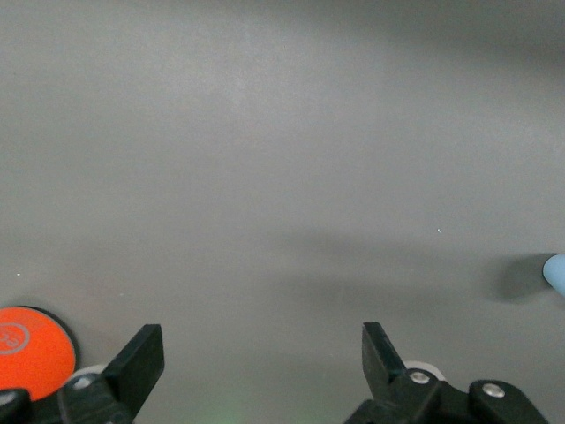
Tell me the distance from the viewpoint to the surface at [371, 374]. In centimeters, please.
Maybe 13.3 cm.
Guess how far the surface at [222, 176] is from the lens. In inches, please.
I'd say 21.6 in.
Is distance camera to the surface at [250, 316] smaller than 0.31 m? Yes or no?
No.
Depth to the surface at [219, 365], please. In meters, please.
Roughly 0.620 m from the viewpoint.
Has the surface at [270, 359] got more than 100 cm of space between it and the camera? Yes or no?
No.
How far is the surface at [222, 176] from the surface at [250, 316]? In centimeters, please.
Close to 24.8 cm.
